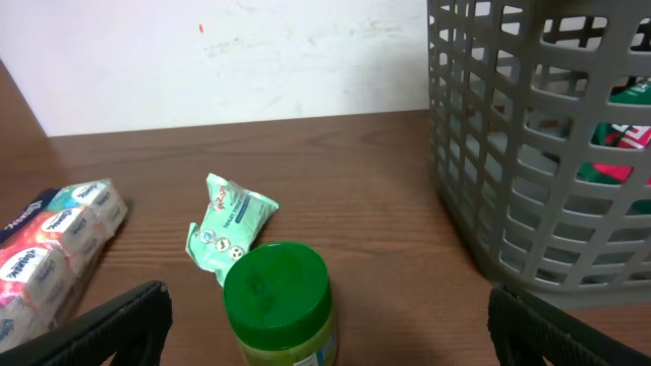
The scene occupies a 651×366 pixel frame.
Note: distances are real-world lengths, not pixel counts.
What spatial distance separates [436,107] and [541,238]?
15.6 cm

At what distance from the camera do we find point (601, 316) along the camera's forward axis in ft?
0.825

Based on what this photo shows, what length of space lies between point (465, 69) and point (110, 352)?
0.255 metres

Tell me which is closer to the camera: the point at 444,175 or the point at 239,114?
the point at 444,175

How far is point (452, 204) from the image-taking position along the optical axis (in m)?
0.350

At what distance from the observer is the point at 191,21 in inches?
20.77

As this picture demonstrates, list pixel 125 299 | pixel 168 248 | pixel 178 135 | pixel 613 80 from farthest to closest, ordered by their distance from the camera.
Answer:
pixel 178 135 > pixel 168 248 > pixel 613 80 > pixel 125 299

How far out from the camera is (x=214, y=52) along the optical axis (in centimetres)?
55.5

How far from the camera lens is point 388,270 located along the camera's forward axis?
30.9 centimetres

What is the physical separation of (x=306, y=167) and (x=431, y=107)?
7.92 inches

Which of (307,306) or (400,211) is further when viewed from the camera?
(400,211)

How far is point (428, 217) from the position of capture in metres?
0.367

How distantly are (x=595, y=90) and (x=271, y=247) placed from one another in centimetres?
19.9

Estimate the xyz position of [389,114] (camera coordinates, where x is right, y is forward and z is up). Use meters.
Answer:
(0.112, 0.602, 0.126)

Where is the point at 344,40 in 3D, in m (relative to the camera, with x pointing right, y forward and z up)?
(0.028, 0.542, 0.236)

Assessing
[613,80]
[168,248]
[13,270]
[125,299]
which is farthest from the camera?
[168,248]

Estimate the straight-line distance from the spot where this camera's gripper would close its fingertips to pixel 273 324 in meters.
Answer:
0.101

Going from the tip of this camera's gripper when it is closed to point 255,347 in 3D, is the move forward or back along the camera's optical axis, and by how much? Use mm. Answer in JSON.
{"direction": "forward", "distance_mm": 94}

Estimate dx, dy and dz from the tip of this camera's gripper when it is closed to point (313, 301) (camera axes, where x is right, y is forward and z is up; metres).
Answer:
(-0.007, 0.097, -0.035)

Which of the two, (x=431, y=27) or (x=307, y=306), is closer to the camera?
(x=307, y=306)

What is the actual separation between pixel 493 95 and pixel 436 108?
4.04 inches

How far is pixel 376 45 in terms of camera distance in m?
0.547

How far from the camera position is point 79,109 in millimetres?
612

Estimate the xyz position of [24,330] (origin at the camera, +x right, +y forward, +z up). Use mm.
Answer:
(-233, 252, -113)

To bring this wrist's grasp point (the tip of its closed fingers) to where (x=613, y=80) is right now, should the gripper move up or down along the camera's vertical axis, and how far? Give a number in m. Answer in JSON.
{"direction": "up", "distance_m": 0.078}

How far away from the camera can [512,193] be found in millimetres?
211

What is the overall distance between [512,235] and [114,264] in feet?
1.237
